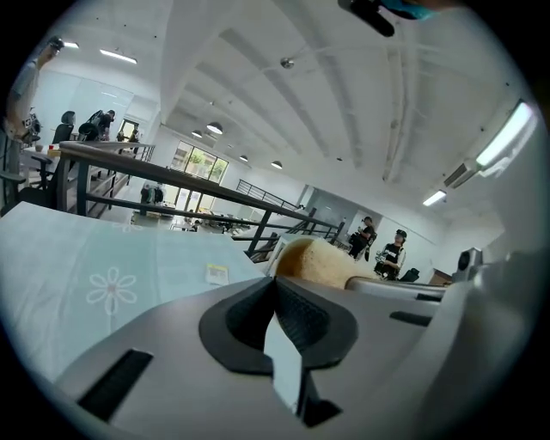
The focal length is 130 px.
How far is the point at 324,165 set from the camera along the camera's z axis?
16.977 feet

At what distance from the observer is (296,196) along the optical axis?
5.89m

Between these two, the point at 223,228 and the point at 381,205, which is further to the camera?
the point at 223,228

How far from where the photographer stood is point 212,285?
1.307 feet

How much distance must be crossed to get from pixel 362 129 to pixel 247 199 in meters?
3.62

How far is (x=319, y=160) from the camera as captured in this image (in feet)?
17.34

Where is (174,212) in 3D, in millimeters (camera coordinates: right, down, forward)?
(-614, -19, 687)

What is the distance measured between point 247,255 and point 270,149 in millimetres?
6424

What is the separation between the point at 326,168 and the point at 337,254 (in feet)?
19.17

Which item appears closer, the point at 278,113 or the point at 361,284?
the point at 361,284

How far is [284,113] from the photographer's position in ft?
11.45

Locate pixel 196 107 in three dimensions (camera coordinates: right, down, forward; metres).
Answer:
(-2.940, -4.139, 3.644)

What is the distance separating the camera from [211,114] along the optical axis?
408.3cm

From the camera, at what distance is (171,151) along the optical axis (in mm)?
4313

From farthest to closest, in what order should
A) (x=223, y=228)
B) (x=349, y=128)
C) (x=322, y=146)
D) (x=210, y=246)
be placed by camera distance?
(x=223, y=228)
(x=322, y=146)
(x=349, y=128)
(x=210, y=246)

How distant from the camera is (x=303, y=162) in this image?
5.66 metres

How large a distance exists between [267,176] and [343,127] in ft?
14.02
